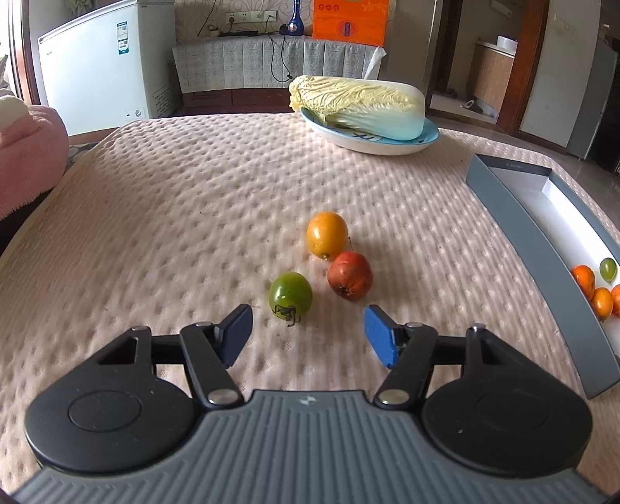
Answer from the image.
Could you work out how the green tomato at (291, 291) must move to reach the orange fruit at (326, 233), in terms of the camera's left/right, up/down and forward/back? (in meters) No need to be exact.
right 0.02 m / up 0.04 m / forward 0.03 m
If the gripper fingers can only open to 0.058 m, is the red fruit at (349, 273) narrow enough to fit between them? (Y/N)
Y
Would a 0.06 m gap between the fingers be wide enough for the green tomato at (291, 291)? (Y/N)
Y
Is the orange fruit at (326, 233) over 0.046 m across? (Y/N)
N
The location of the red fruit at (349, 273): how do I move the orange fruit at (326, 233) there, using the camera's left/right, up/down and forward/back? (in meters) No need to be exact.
right 0.01 m / down 0.03 m / back 0.02 m
